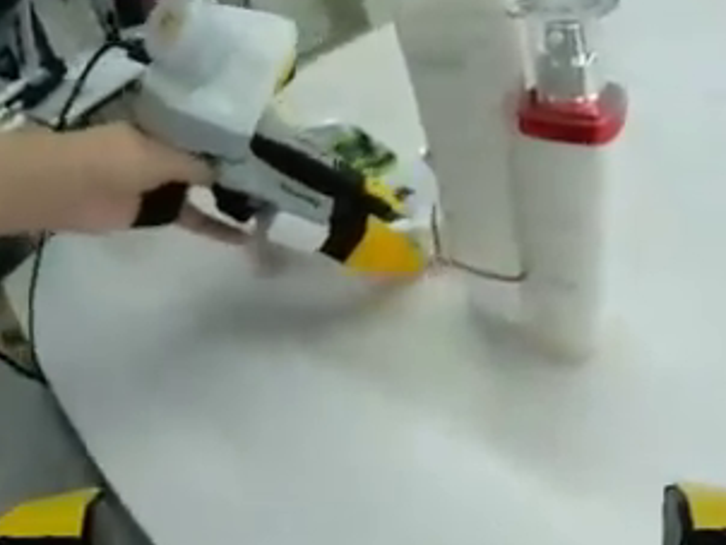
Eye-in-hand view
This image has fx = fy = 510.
How far back from the lens is the surface at x=340, y=462? Reply in plain English.
23.1 centimetres or so.
How far back from the lens is the surface at x=688, y=534? Reply in plain English.
7.3 centimetres or so.
How far back from the lens is the surface at x=366, y=344? Reply in plain English.
28.6 centimetres or so.
How far back from the lens is the surface at x=424, y=334? Reply in plain English.
27.9 centimetres or so.
How far back from the lens is the surface at x=49, y=140? Reply in plain English.
22.8 centimetres or so.
